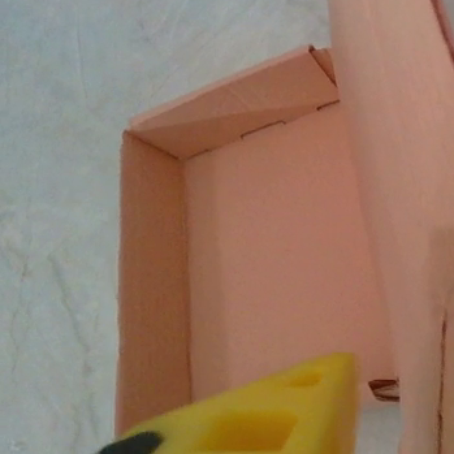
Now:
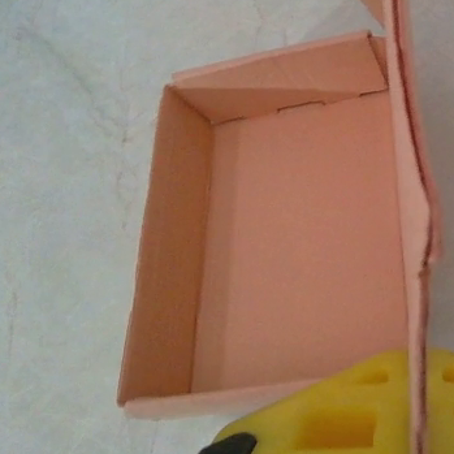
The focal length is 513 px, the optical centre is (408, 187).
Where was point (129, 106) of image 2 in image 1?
[33, 236]
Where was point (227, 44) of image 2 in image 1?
hidden
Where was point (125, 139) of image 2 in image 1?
[25, 273]
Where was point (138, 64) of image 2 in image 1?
[45, 192]
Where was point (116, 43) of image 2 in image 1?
[29, 170]
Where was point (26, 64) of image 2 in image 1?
out of view
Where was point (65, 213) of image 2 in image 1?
out of view
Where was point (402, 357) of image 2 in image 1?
on the gripper
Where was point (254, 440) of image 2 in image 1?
on the gripper
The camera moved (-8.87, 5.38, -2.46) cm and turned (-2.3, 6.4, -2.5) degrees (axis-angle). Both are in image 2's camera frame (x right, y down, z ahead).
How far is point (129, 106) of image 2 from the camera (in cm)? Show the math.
Match in image 1: (33, 236)
Lens distortion: too large to triangulate
Depth by eye ~ 29.1 cm
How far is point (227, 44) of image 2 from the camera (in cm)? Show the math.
Match in image 1: hidden, so can't triangulate
Depth by eye ~ 29.4 cm
